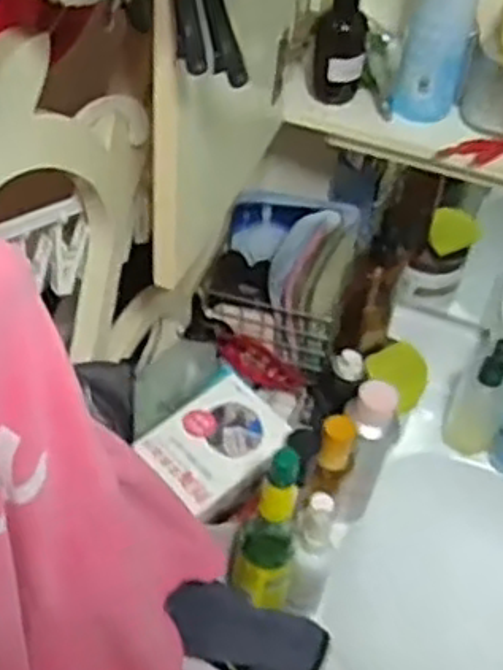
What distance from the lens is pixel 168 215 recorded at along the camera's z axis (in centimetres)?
63.0

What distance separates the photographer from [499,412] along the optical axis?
3.315 ft

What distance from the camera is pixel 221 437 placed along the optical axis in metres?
0.824

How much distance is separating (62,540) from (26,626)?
0.081 m

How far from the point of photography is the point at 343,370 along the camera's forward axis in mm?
899

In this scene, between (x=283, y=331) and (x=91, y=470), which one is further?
(x=283, y=331)

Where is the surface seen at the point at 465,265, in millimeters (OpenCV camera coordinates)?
(263, -85, 1180)

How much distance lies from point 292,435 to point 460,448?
298 millimetres

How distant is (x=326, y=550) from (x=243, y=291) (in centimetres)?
27.7

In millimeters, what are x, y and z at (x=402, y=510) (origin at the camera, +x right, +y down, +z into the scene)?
(166, 194, 1050)

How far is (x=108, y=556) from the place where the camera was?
63.4 cm

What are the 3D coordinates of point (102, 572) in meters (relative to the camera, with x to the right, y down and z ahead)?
(-0.102, 0.162, 0.634)

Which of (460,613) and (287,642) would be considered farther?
(460,613)

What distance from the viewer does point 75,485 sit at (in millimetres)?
569

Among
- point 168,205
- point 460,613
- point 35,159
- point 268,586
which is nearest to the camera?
point 35,159

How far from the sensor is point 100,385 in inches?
28.84

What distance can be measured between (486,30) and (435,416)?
45.7 cm

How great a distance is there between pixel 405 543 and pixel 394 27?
54.5cm

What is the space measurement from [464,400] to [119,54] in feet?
1.863

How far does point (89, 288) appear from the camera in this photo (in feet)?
2.363

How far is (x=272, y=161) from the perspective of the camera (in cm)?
107.1

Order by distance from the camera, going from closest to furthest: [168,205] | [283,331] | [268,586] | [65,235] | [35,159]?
[35,159]
[168,205]
[65,235]
[268,586]
[283,331]

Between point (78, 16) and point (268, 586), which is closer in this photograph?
point (78, 16)
